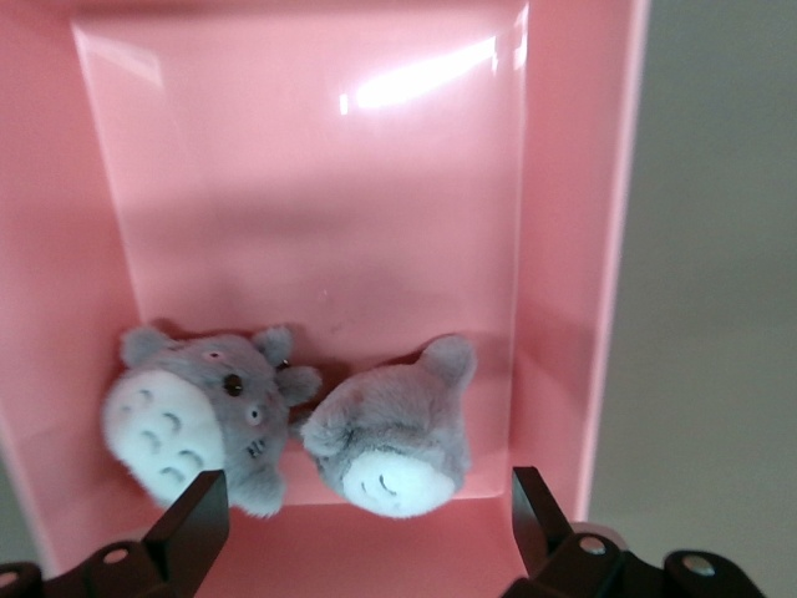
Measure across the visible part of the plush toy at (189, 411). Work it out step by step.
Actual span ≈ 9.1 cm
Edges: (106, 401), (286, 423)
Apparent span = √((286 - 106)² + (423 - 401)²) = 181 px
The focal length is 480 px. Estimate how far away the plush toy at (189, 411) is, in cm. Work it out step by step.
Depth = focal length × actual span / apparent span = 480 × 9.1 / 181 = 24.1 cm
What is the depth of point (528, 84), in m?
0.230
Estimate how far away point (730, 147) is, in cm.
24.9
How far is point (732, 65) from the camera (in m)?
0.236
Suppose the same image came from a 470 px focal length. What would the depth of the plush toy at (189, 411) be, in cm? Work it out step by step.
Depth = focal length × actual span / apparent span = 470 × 9.1 / 181 = 23.6 cm
